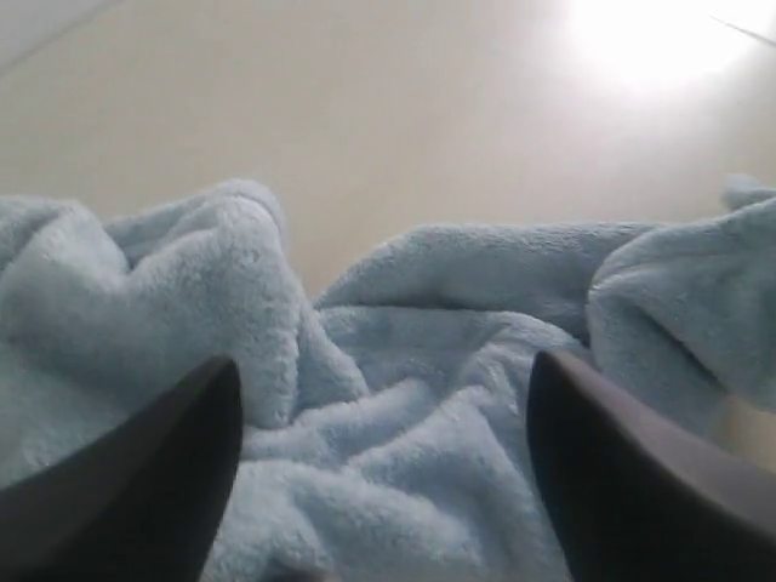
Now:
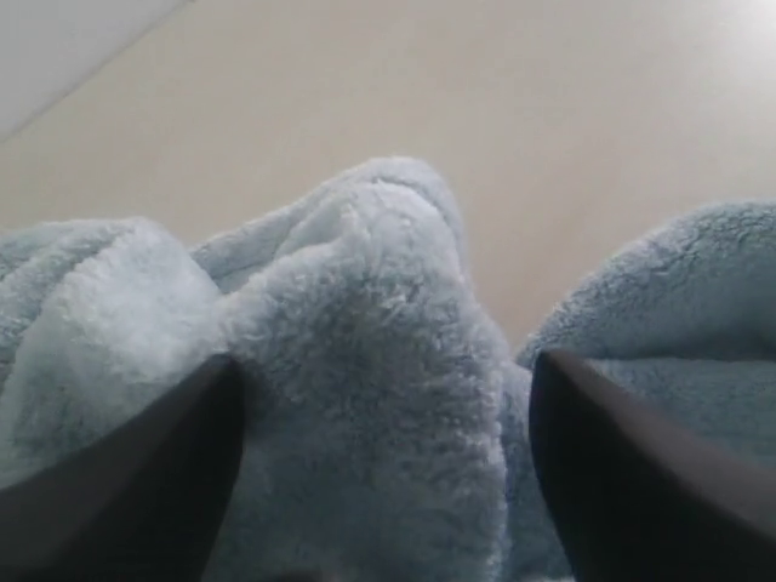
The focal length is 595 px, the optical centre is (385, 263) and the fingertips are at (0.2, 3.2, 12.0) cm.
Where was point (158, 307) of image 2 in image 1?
[99, 259]
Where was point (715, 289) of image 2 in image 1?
[416, 270]
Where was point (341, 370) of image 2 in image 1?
[215, 297]
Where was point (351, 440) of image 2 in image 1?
[217, 337]
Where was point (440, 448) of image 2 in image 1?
[267, 337]
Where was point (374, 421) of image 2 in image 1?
[231, 327]
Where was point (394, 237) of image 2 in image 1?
[247, 228]
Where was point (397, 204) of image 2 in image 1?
[249, 211]
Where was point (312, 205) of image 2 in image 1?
[193, 205]
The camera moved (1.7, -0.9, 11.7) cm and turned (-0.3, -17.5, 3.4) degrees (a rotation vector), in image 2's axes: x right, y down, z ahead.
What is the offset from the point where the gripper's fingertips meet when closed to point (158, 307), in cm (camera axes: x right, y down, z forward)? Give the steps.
In image 1: (99, 259)
Lens distortion: small
Without the rotation = (99, 259) rotated by (0.3, 17.5, -3.4) degrees = (300, 267)
Shift in x = 300 - 158 = 142 px
Pixels from centre = 300 - 385 = -85 px
Depth = (focal length * move right - pixels from centre * move ahead) / shift = (595 * 1.7 - (-85) * 11.7) / 142 = (1011.5 - (-994.5)) / 142 = 2006 / 142 = 14.1 cm
Right of the camera = (x - centre x) * depth / focal length = (158 - 385) * 14.1 / 595 = -5.4 cm
Down from the camera = (y - centre y) * depth / focal length = (307 - 263) * 14.1 / 595 = 1.0 cm
Offset = (right, down, depth) - fingertips = (-5.4, 1.0, 14.1) - (0.2, 3.2, 12.0) = (-5.6, -2.2, 2.1) cm
Would closing now pinch that exact spot? no
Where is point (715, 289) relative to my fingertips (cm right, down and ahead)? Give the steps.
In image 1: (416, 270)
Lens distortion: small
Without the rotation = (416, 270) rotated by (0.3, 17.5, -3.4) degrees = (607, 260)
Shift in x = 607 - 715 = -108 px
Pixels from centre = 607 - 385 = 222 px
Depth = (focal length * move right - pixels from centre * move ahead) / shift = (595 * 1.7 - 222 * 11.7) / (-108) = (1011.5 - 2597.4) / (-108) = -1585.9 / (-108) = 14.7 cm
Right of the camera = (x - centre x) * depth / focal length = (715 - 385) * 14.7 / 595 = 8.2 cm
Down from the camera = (y - centre y) * depth / focal length = (289 - 263) * 14.7 / 595 = 0.6 cm
Offset = (right, down, depth) - fingertips = (8.2, 0.6, 14.7) - (0.2, 3.2, 12.0) = (8.0, -2.6, 2.7) cm
Would closing now pinch that exact spot? no
